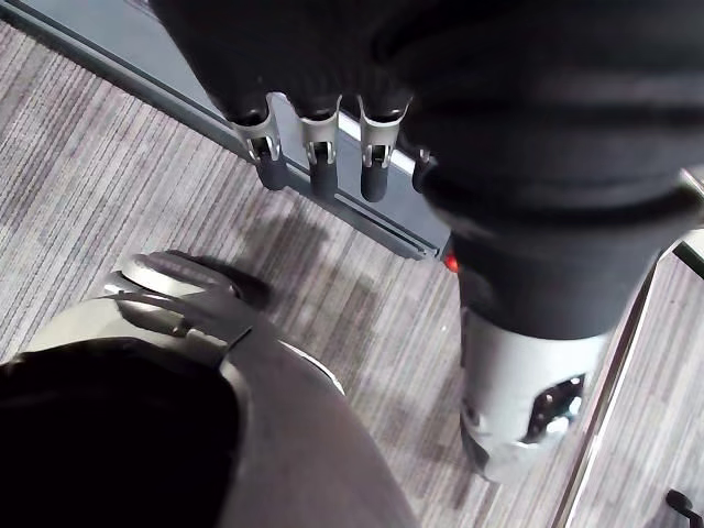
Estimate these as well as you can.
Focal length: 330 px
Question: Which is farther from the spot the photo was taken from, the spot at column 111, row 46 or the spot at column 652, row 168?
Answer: spot at column 111, row 46

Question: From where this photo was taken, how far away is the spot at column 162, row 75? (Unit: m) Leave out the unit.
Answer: 0.412

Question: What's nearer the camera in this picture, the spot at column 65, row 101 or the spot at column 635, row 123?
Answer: spot at column 635, row 123

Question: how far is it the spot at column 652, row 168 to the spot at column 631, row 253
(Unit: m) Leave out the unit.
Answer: 0.018

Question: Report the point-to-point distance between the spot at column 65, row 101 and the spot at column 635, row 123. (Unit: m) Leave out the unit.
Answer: 0.691

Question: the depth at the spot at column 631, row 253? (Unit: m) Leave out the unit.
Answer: 0.066

